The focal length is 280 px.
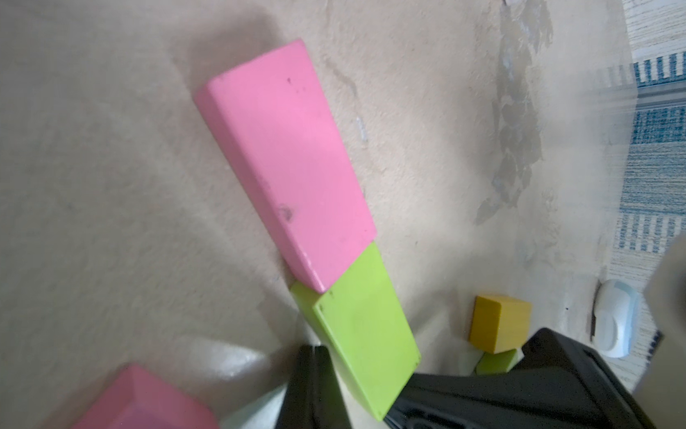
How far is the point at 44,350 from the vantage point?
4.9 cm

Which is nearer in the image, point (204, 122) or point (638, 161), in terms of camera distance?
point (204, 122)

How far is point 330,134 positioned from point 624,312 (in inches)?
21.91

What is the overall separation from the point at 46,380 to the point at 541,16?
305 millimetres

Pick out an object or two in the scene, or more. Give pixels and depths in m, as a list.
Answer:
- yellow block [500, 324]: 0.170 m
- pink block [290, 158]: 0.068 m
- lime green block [361, 332]: 0.088 m

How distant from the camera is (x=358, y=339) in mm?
87

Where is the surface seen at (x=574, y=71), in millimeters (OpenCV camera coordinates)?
(219, -128, 280)

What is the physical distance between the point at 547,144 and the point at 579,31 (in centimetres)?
13.5

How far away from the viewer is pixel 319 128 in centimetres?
7.3

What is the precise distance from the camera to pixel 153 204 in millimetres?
59

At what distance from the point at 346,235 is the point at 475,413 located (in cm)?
8.5

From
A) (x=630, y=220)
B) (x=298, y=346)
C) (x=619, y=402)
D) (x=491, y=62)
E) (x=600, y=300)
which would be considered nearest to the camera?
(x=298, y=346)

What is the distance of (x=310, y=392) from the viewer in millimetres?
73

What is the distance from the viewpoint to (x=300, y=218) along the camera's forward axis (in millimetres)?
71

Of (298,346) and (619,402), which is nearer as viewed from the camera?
(298,346)

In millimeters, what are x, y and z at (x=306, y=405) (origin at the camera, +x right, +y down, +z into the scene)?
(-9, 44, 68)

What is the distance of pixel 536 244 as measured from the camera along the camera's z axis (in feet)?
0.794

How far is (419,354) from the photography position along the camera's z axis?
0.364 feet
